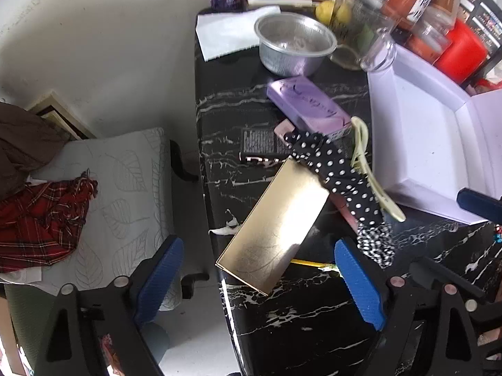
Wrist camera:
Let's figure out how wide the gold box is. (in centimeters) 4.4cm.
Given the chair and the black marble table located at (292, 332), return the one farther from the camera. The chair.
